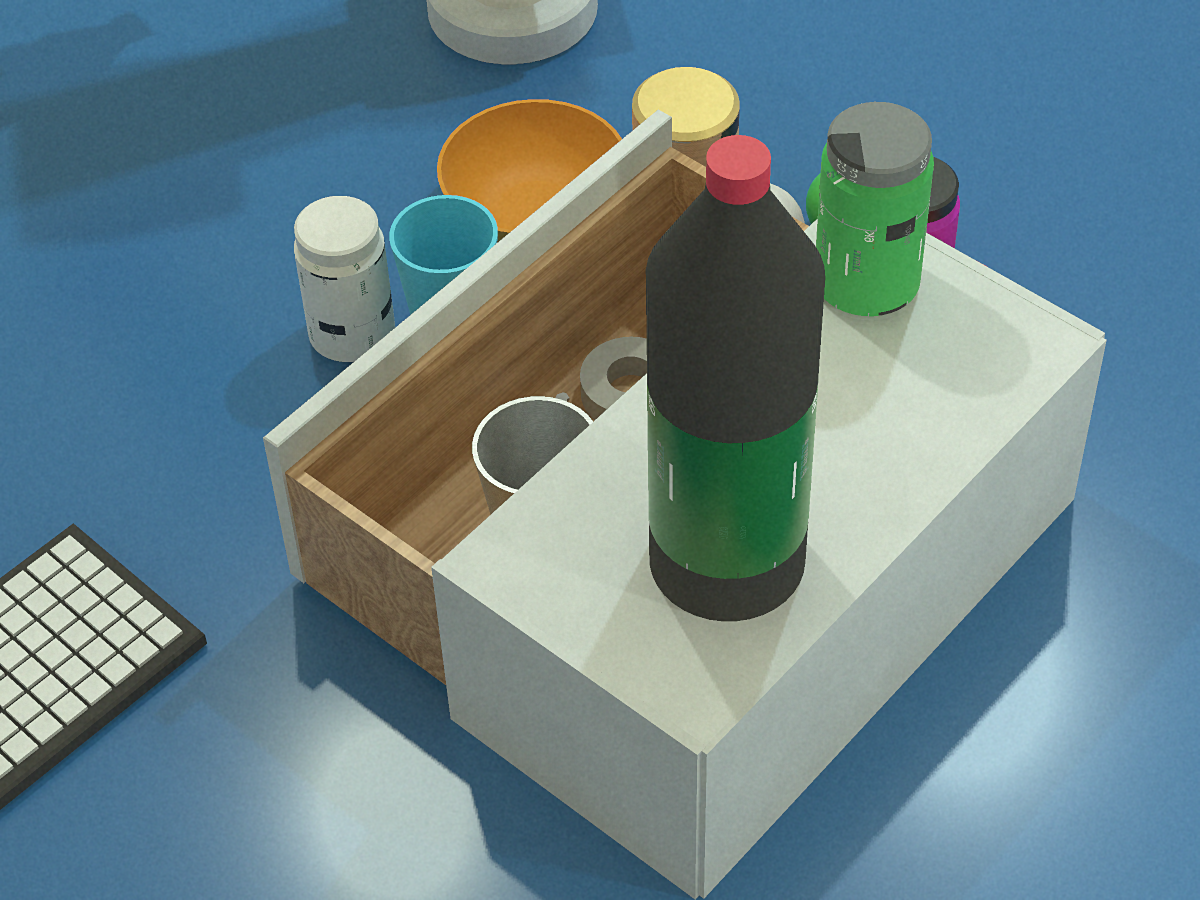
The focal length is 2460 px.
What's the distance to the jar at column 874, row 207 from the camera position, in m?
1.42 meters
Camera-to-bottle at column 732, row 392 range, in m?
1.21 meters
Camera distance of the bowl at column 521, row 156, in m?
1.80 meters
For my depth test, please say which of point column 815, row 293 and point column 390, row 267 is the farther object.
Point column 390, row 267
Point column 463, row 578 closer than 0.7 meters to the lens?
No
